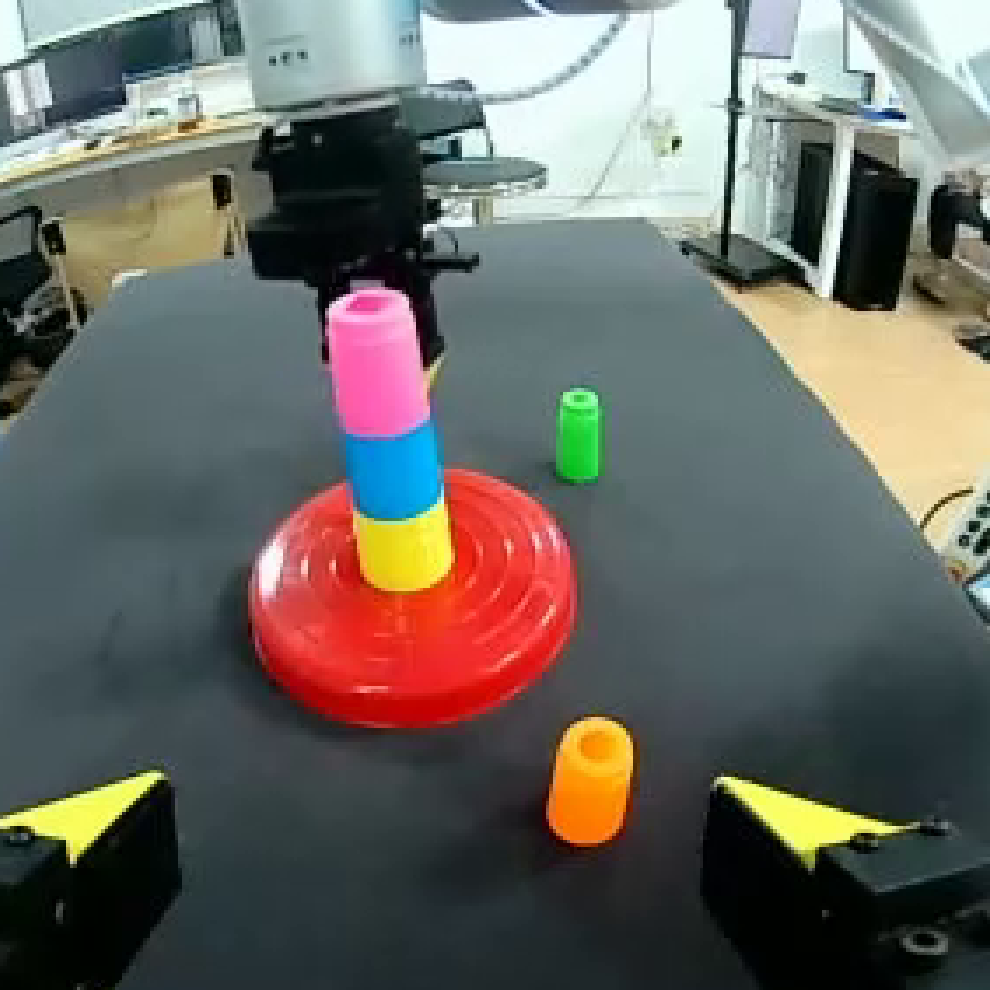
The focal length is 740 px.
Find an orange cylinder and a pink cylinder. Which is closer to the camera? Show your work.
Orange cylinder: pixel (592, 774), depth ≈ 25.0 cm
Pink cylinder: pixel (383, 400), depth ≈ 30.5 cm
Comparison: 25.0 < 30.5
Closer: orange cylinder
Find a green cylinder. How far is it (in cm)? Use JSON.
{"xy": [578, 407], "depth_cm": 44.1}
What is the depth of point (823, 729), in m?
0.305
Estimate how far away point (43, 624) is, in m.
0.398
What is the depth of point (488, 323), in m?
0.650
